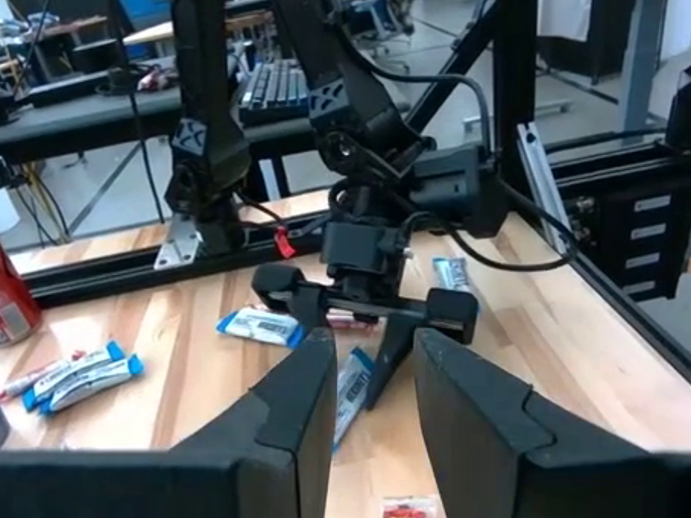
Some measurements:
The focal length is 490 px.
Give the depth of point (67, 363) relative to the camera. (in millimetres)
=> 468 mm
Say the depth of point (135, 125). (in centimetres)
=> 83.7 cm
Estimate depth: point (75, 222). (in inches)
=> 118.9 in
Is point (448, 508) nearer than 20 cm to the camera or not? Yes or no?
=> yes
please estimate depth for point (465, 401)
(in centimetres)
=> 7.5 cm
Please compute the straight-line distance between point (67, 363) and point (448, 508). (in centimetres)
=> 48.4 cm
